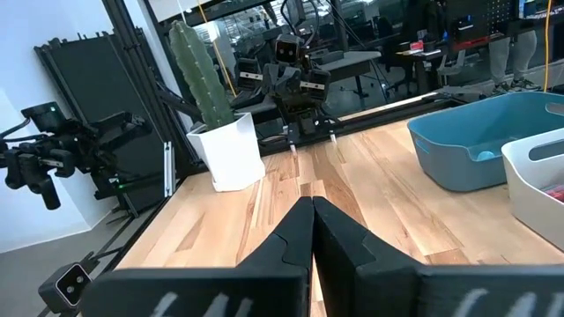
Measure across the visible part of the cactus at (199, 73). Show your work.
Physical span ≈ 6.5 cm
Endpoints: (185, 80), (213, 67)
Span in pixels = √((213 - 185)² + (80 - 67)²) = 31 px
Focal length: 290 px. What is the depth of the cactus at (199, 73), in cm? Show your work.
Depth = focal length · physical span / span in pixels = 290 · 6.5 / 31 = 60.8 cm
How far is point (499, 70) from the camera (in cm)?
294.6
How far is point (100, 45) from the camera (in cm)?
277.0
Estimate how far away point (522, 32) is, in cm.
203.2
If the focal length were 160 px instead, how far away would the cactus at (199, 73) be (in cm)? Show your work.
Depth = focal length · physical span / span in pixels = 160 · 6.5 / 31 = 33.5 cm
